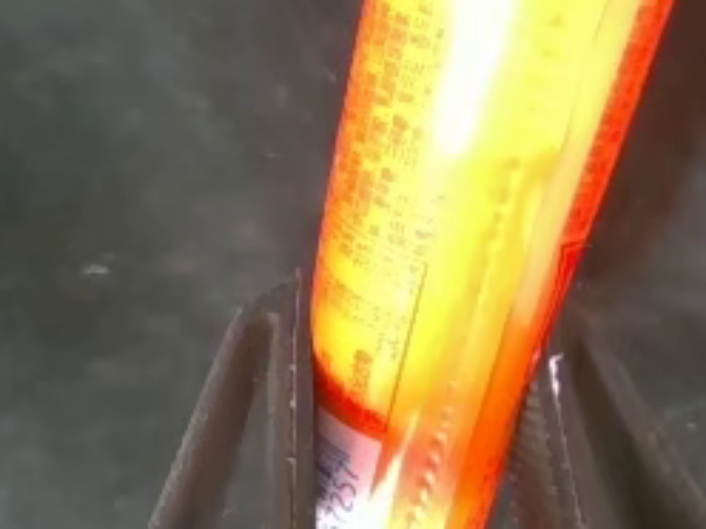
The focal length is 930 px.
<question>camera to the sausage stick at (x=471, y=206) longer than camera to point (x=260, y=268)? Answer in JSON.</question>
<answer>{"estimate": false}</answer>
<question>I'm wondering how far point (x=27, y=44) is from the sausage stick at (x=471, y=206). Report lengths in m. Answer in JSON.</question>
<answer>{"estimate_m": 0.061}</answer>
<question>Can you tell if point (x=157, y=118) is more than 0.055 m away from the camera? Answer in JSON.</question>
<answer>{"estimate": true}</answer>
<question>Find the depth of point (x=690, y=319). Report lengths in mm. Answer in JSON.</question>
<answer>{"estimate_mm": 123}</answer>
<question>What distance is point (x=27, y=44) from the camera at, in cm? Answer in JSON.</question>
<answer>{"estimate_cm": 11.6}</answer>
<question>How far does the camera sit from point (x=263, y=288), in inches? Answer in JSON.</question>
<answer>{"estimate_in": 5.0}</answer>
